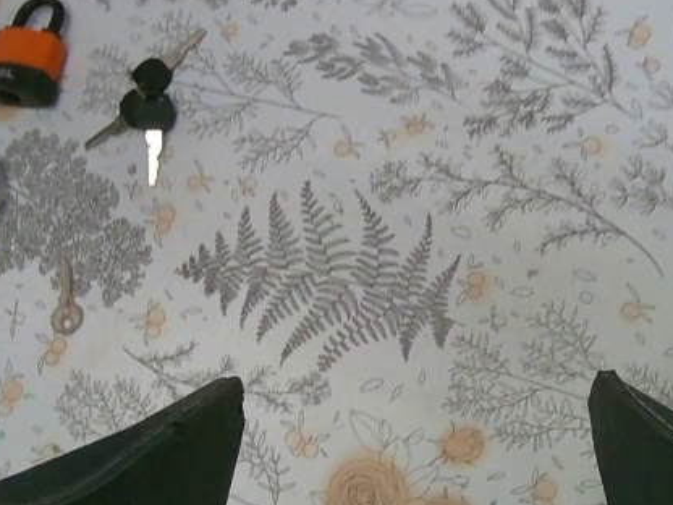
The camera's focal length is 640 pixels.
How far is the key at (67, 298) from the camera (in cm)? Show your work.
True size ≈ 4.4 cm
Endpoints: (67, 261), (67, 335)
Size in pixels = 335 - 261 = 74 px
Depth = focal length × true size / size in pixels = 640 × 4.4 / 74 = 38.1 cm
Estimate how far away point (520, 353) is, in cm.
31.9
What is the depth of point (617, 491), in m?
0.131
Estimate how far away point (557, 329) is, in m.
0.318
